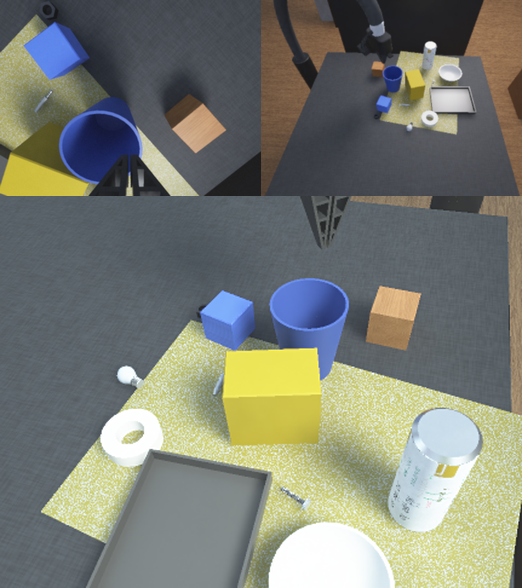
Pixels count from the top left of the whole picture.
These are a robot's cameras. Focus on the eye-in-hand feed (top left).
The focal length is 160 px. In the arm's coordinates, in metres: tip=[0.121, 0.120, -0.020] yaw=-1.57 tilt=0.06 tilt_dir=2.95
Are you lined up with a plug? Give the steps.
Plug: pixel (43, 102)
Where the gripper would land: (130, 123)
Error right in the image ≈ -0.137 m
Error up in the image ≈ 0.001 m
Image right, in the arm's axes = (cos(yaw), sin(yaw)) = (cos(-1.57), sin(-1.57)) = (0.001, -1.000)
Image up, in the arm's axes = (-sin(yaw), cos(yaw)) = (1.000, 0.001)
Move = error right × image right + error up × image up = -0.137 × (0.001, -1.000) + 0.001 × (1.000, 0.001) = (0.001, 0.137) m
Goal = tip + move = (0.121, 0.120) + (0.001, 0.137) = (0.122, 0.257) m
Distance to move = √(0.001² + 0.137²) = 0.137 m
Lined up (within 0.02 m)? 0.137 ≥ 0.02, so no
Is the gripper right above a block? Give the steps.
Block: pixel (56, 51)
Where the gripper would land: (130, 123)
Error right in the image ≈ -0.087 m
Error up in the image ≈ 0.076 m
Image right, in the arm's axes = (cos(yaw), sin(yaw)) = (cos(-1.57), sin(-1.57)) = (0.001, -1.000)
Image up, in the arm's axes = (-sin(yaw), cos(yaw)) = (1.000, 0.001)
Move = error right × image right + error up × image up = -0.087 × (0.001, -1.000) + 0.076 × (1.000, 0.001) = (0.076, 0.087) m
Goal = tip + move = (0.121, 0.120) + (0.076, 0.087) = (0.197, 0.207) m
Distance to move = √(0.076² + 0.087²) = 0.116 m
Lined up (within 0.02 m)? 0.116 ≥ 0.02, so no
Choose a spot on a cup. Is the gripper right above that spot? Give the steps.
Cup: pixel (99, 139)
Where the gripper would land: (130, 123)
Error right in the image ≈ -0.045 m
Error up in the image ≈ -0.049 m
Image right, in the arm's axes = (cos(yaw), sin(yaw)) = (cos(-1.57), sin(-1.57)) = (0.001, -1.000)
Image up, in the arm's axes = (-sin(yaw), cos(yaw)) = (1.000, 0.001)
Move = error right × image right + error up × image up = -0.045 × (0.001, -1.000) + (-0.049) × (1.000, 0.001) = (-0.049, 0.045) m
Goal = tip + move = (0.121, 0.120) + (-0.049, 0.045) = (0.072, 0.165) m
Distance to move = √((-0.049)² + 0.045²) = 0.067 m
Lined up (within 0.02 m)? 0.067 ≥ 0.02, so no
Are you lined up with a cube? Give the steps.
Cube: pixel (193, 123)
Where the gripper would land: (130, 123)
Error right in the image ≈ 0.084 m
Error up in the image ≈ -0.015 m
Image right, in the arm's axes = (cos(yaw), sin(yaw)) = (cos(-1.57), sin(-1.57)) = (0.001, -1.000)
Image up, in the arm's axes = (-sin(yaw), cos(yaw)) = (1.000, 0.001)
Move = error right × image right + error up × image up = 0.084 × (0.001, -1.000) + (-0.015) × (1.000, 0.001) = (-0.015, -0.084) m
Goal = tip + move = (0.121, 0.120) + (-0.015, -0.084) = (0.106, 0.036) m
Distance to move = √((-0.015)² + (-0.084)²) = 0.085 m
Lined up (within 0.02 m)? 0.085 ≥ 0.02, so no
